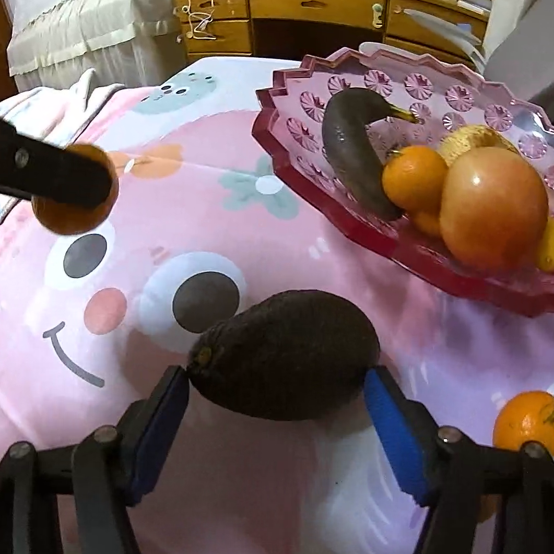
What is the Euclidean distance between the plate at (450, 97) and the small orange at (415, 172)?
=> About 178 mm.
Jaw opening for the dark avocado at (294, 356)?
=> About 71 mm.
How far from the camera would you say the dark avocado at (294, 356) is?
=> About 110 mm.
The small orange at (415, 172) vs the plate, which is nearer the lens?
=> The small orange.
